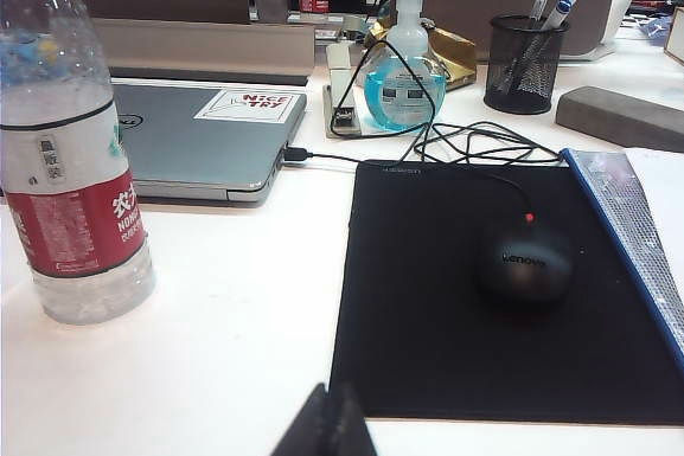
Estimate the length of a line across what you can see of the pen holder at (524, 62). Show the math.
Real size ≈ 7.8 cm
Opposite edges: (490, 60), (555, 70)
Size in pixels = sqrt((555 - 490)^2 + (70 - 60)^2) = 66 px
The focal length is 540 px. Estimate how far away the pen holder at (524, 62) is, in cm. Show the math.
Depth = focal length * real size / size in pixels = 540 * 7.8 / 66 = 63.8 cm
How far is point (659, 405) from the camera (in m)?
0.277
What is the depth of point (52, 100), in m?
0.256
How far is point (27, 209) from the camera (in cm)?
27.7
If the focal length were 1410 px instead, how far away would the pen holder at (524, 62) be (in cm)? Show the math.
Depth = focal length * real size / size in pixels = 1410 * 7.8 / 66 = 166.6 cm
